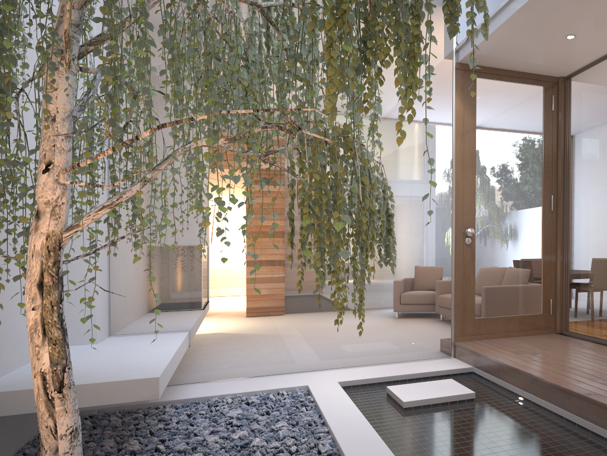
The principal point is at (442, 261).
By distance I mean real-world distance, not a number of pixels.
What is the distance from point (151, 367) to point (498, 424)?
73.1 inches

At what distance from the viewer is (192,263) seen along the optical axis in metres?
3.62

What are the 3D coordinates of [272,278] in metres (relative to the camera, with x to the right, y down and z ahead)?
(-1.32, 0.13, 3.84)

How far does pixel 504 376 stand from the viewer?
3597 mm

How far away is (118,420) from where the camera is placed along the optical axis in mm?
2912

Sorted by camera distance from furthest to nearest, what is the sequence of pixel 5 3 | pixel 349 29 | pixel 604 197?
pixel 604 197 → pixel 349 29 → pixel 5 3

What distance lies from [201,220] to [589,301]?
10.7 feet

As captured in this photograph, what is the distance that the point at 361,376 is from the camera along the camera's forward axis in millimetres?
3793

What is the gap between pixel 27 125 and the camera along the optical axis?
261 centimetres

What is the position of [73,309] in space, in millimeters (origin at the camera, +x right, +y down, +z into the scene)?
(-2310, 295, 3114)

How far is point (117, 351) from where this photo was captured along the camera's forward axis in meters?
2.91

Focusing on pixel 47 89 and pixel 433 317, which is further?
pixel 433 317

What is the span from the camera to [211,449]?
98.0 inches

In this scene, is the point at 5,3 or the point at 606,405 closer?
the point at 5,3

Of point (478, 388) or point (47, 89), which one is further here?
point (478, 388)

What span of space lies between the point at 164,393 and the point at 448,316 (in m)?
2.22

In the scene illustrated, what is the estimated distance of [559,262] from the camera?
4790 millimetres

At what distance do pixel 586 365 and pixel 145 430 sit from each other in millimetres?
2744

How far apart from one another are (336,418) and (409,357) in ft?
4.85

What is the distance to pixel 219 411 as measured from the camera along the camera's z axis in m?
3.09

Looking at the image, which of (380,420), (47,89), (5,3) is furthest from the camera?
(380,420)

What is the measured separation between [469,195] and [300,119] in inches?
117

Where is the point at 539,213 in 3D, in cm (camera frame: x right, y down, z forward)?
(90, -46, 474)
